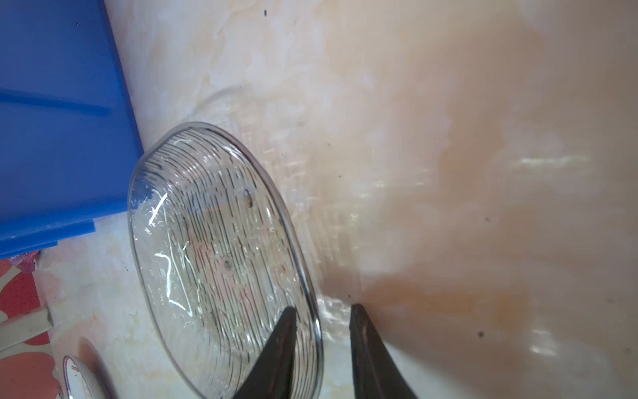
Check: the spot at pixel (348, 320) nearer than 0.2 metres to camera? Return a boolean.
true
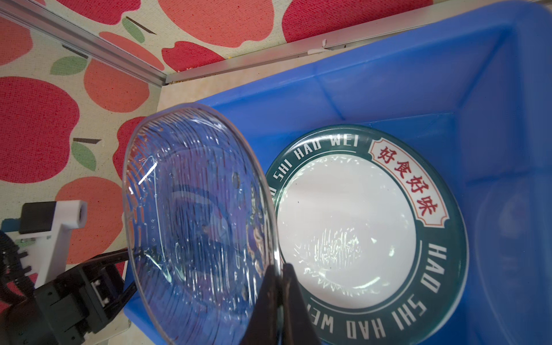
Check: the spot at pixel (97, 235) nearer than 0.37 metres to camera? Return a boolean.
false
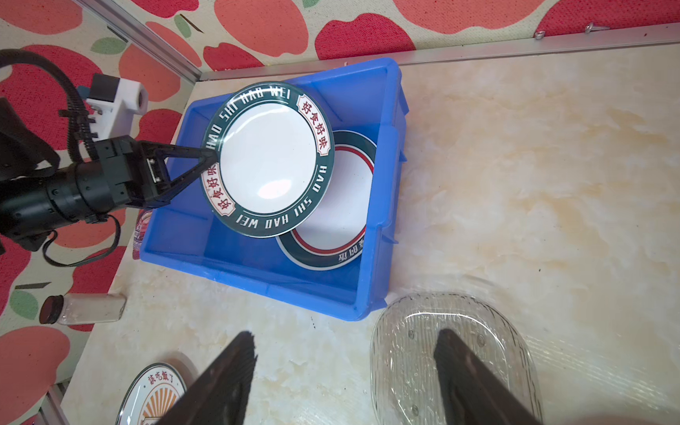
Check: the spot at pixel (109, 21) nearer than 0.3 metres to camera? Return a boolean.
false
